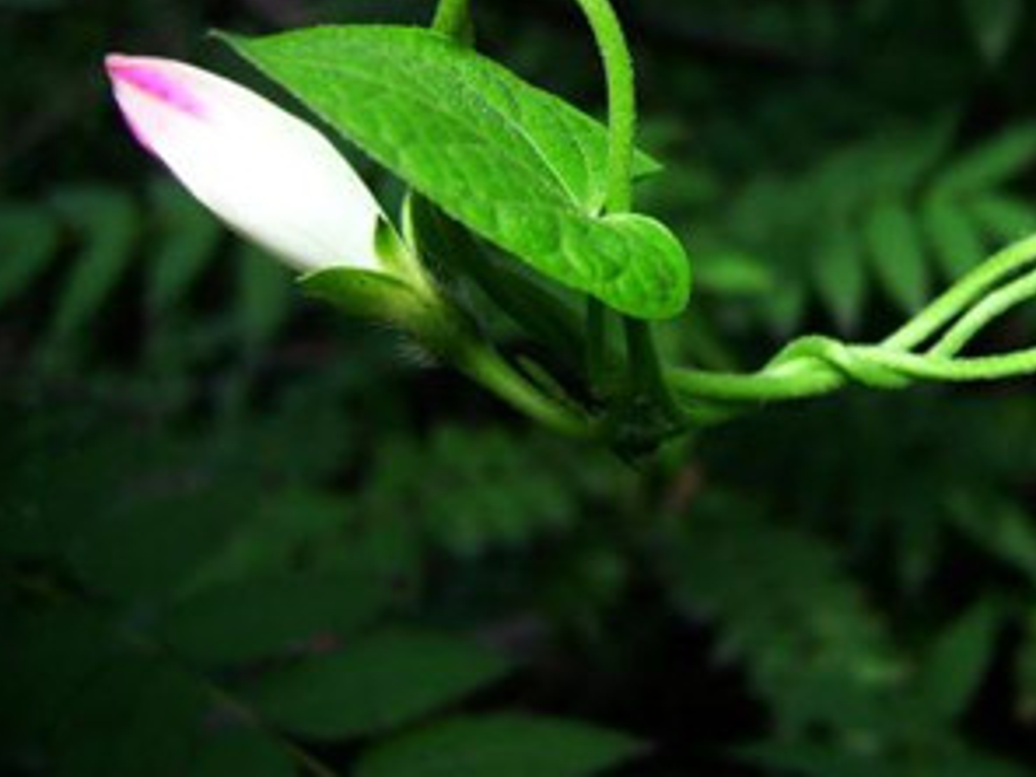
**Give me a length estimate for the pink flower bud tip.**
3 cm

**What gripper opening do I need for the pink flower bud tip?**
1 cm

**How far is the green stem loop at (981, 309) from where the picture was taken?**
26 cm

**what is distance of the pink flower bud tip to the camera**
24 cm

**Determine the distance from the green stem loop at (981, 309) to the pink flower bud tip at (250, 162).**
7 cm

